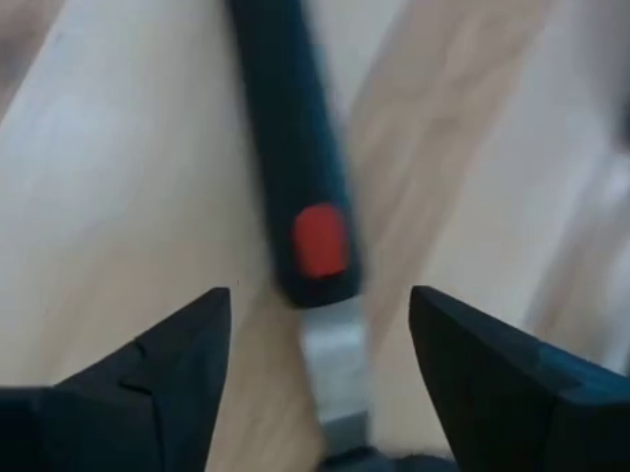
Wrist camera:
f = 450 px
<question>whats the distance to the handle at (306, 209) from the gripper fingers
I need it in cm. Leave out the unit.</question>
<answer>3</answer>
